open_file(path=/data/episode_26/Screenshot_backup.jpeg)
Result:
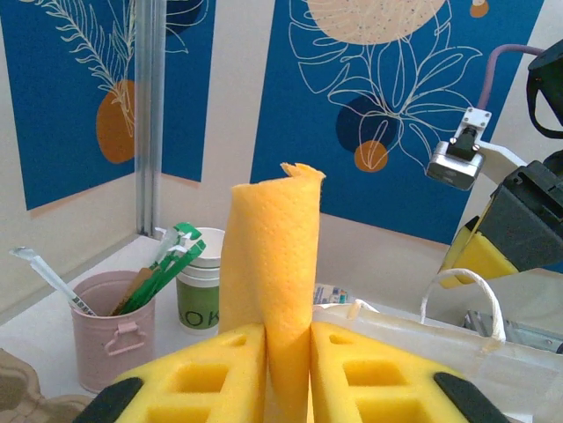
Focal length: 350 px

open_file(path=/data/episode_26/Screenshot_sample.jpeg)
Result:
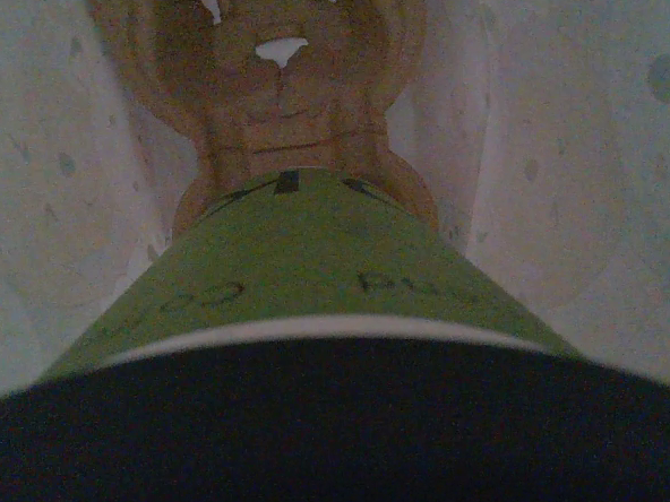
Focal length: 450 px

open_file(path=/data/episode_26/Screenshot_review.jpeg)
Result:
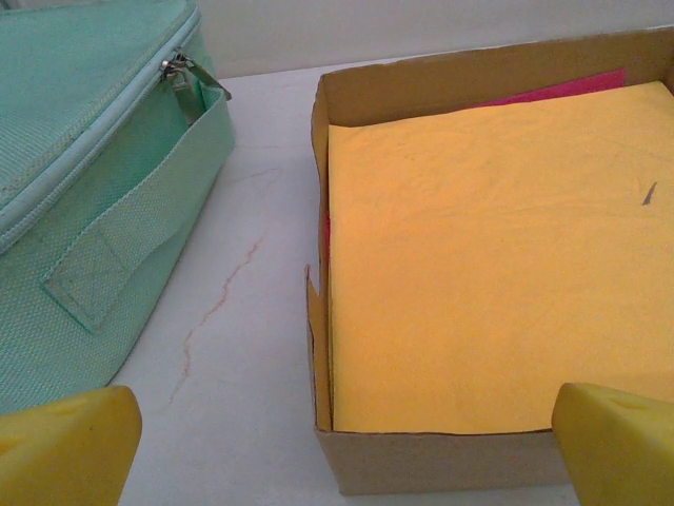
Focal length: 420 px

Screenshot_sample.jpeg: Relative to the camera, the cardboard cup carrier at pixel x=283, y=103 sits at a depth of 7 inches.
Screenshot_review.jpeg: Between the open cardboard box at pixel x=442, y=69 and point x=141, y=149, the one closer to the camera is point x=141, y=149.
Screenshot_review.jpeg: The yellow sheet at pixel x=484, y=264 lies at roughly 7 inches from the camera.
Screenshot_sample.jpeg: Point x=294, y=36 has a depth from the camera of 7 inches.
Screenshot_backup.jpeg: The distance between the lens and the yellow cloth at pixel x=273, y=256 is 3 inches.
